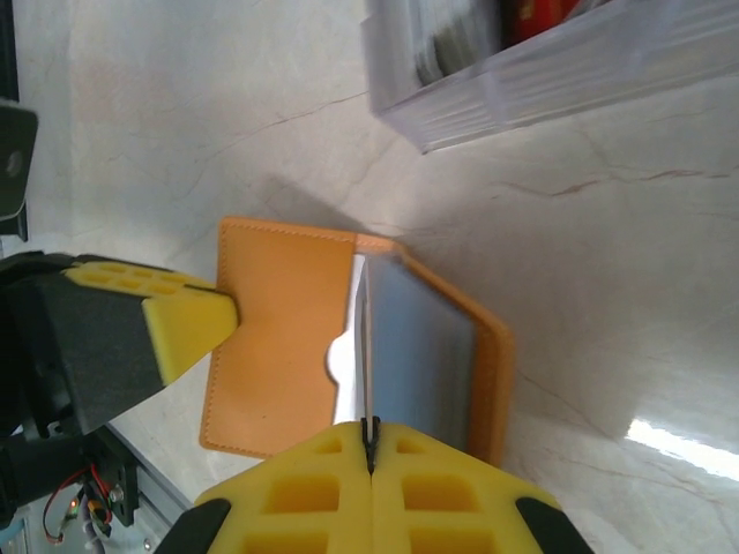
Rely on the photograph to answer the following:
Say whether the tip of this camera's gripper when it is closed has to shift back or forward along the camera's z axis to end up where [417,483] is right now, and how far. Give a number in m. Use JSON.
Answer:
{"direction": "back", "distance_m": 0.022}

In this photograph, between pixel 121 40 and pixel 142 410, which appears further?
pixel 142 410

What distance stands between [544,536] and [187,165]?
9.99 inches

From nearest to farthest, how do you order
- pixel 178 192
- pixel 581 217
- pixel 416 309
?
pixel 581 217 → pixel 416 309 → pixel 178 192

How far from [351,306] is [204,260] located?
118mm

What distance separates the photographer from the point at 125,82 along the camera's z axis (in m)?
0.290

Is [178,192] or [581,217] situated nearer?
[581,217]

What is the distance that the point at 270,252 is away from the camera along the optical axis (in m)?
0.187

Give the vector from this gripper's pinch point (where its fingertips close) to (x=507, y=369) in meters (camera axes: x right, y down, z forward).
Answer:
(0.044, -0.006, 0.052)

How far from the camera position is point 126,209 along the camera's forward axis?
31.6 cm

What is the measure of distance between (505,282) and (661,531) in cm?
8.1

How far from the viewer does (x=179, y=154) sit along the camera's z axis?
0.852 feet

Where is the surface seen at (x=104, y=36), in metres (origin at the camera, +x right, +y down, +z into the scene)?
(-0.173, -0.162, 0.299)

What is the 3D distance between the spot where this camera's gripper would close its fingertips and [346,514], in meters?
0.033

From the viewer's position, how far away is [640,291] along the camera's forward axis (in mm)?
120

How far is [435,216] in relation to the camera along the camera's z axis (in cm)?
15.7

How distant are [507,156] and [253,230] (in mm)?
103

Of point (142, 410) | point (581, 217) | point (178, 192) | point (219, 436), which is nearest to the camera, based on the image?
point (581, 217)

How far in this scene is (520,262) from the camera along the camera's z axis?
0.140 m

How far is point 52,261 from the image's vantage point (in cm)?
17.7

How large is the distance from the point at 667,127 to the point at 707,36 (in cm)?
2.0

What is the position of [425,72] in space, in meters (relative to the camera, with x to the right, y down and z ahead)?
(0.013, -0.043, 0.094)

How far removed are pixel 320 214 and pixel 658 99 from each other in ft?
0.407

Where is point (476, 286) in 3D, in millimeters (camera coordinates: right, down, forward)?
(37, 3, 151)

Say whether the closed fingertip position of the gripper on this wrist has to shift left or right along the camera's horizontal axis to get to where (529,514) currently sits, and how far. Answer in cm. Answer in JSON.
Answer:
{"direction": "right", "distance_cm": 2.0}

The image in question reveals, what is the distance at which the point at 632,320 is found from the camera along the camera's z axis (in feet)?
0.401
